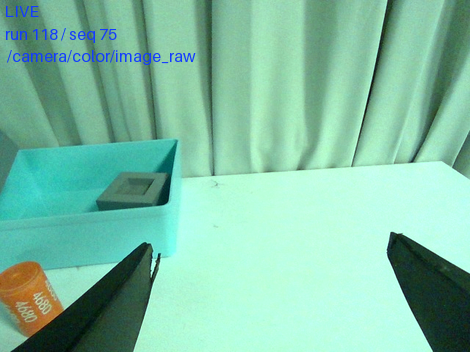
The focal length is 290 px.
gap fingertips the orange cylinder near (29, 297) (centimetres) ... 33.4
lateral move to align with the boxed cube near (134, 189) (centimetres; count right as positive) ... -17.5
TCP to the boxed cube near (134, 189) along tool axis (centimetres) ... 33.2
